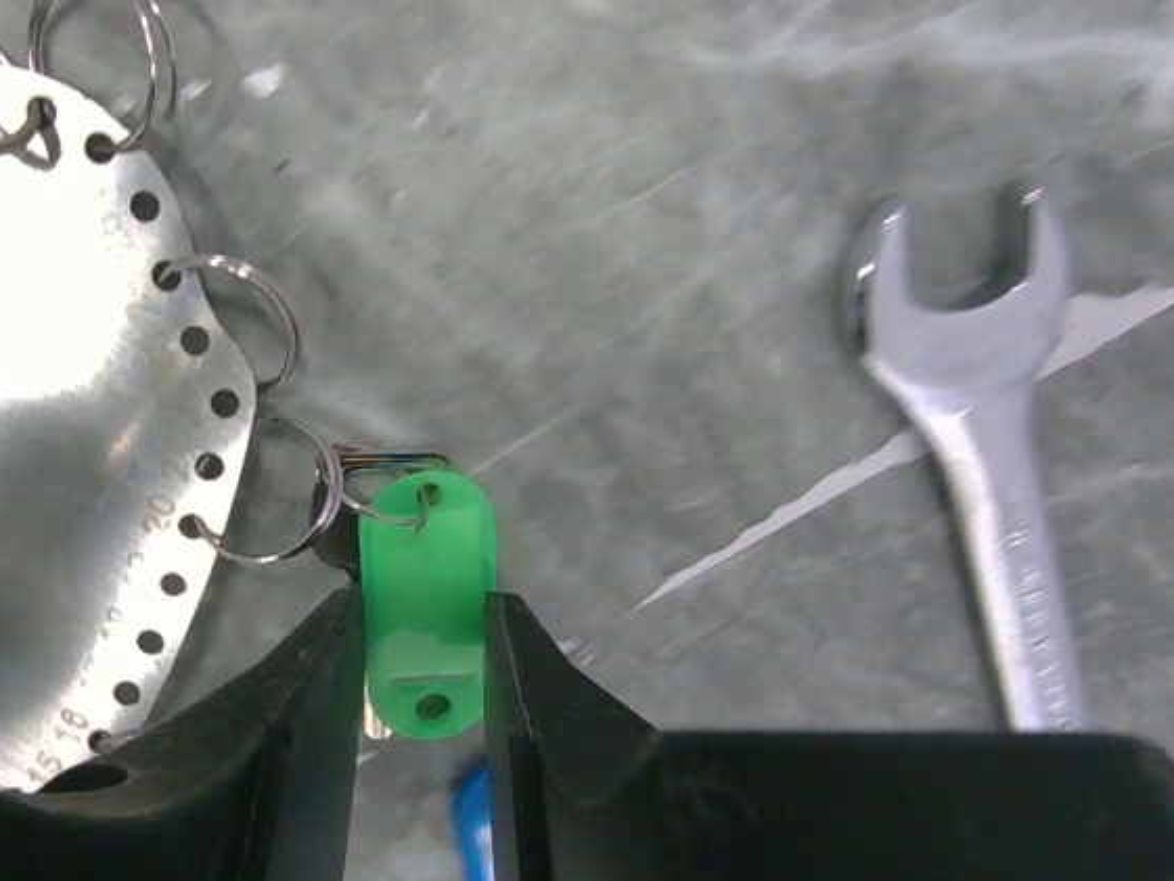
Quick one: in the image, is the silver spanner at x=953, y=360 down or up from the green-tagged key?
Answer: Up
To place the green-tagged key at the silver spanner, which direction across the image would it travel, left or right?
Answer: Right
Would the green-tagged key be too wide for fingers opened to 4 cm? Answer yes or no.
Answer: No
